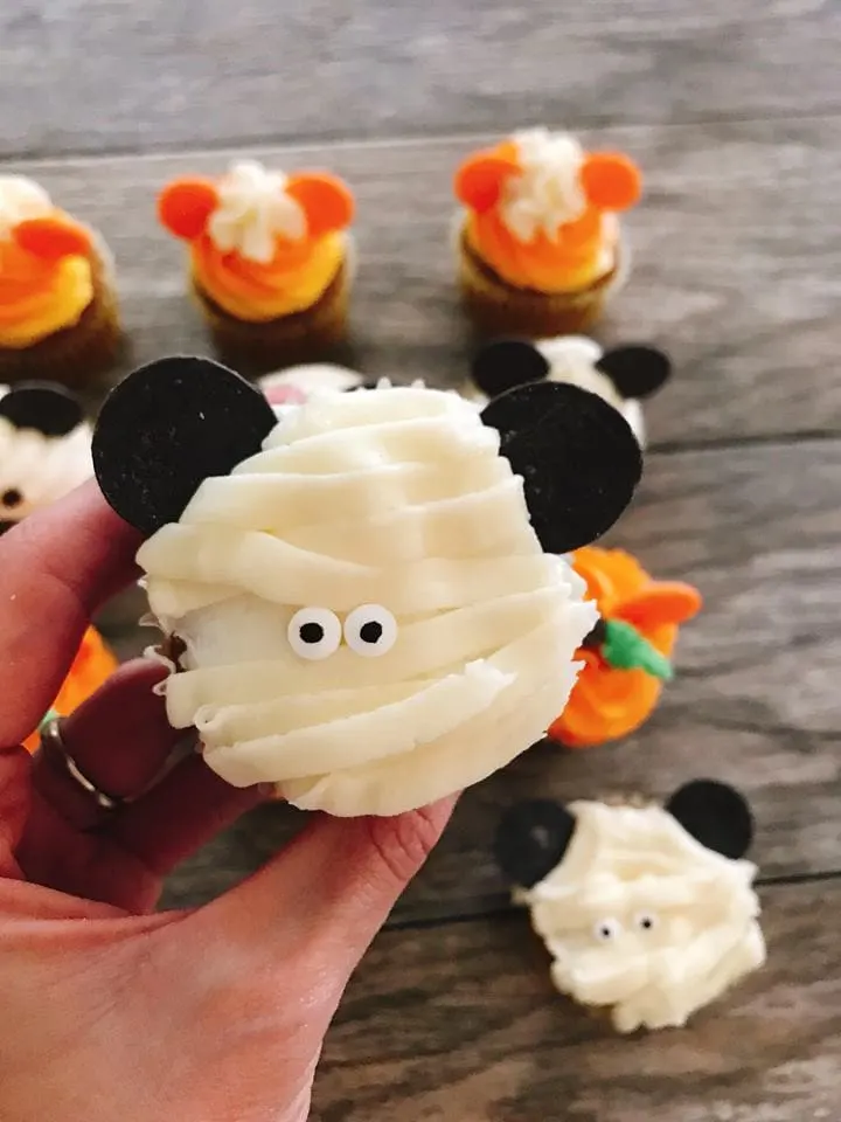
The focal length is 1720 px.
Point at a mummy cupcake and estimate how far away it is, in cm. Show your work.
Location: (365, 574)
Endpoints: (108, 499), (593, 611)
Size in the image = √((593 - 108)² + (611 - 499)²) = 498 px
Physical size ≈ 8.0 cm
Distance from the camera = focal length × physical size / size in the image = 1720 × 8.0 / 498 = 27.6 cm
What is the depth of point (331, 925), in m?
0.29
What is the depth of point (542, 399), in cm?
28.2
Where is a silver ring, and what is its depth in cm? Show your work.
Location: (73, 767)
Endpoints: (41, 727), (112, 809)
Size in the image = √((112 - 41)² + (809 - 727)²) = 108 px
Physical size ≈ 2.2 cm
Distance from the camera = focal length × physical size / size in the image = 1720 × 2.2 / 108 = 35.0 cm
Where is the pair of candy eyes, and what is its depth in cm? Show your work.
Location: (331, 630)
Endpoints: (287, 634), (396, 629)
Size in the image = √((396 - 287)² + (634 - 629)²) = 109 px
Physical size ≈ 1.7 cm
Distance from the camera = focal length × physical size / size in the image = 1720 × 1.7 / 109 = 26.8 cm
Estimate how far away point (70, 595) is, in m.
0.31
